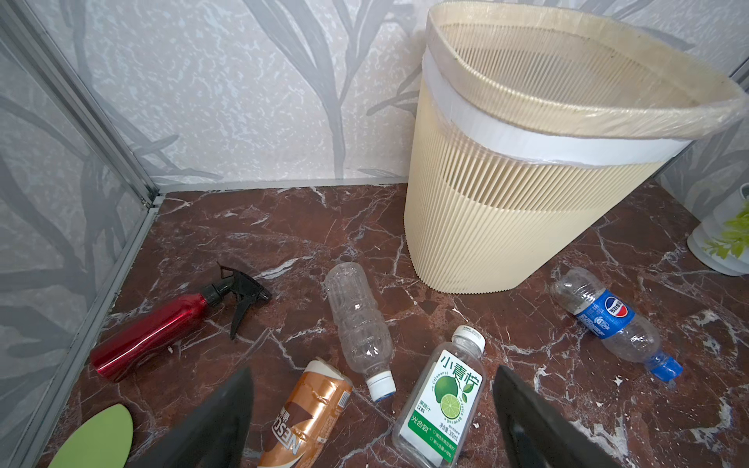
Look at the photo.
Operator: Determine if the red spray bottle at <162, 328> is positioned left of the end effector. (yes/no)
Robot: Yes
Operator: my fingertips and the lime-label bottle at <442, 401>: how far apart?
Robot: Around 25.3 centimetres
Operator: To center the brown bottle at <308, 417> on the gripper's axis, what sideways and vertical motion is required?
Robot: 6.3 centimetres to the left and 18.7 centimetres down
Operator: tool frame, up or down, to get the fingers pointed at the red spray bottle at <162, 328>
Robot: Down
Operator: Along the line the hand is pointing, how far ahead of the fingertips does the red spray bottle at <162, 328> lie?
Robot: Around 18.4 centimetres
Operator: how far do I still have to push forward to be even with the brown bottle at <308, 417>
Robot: Around 9.8 centimetres
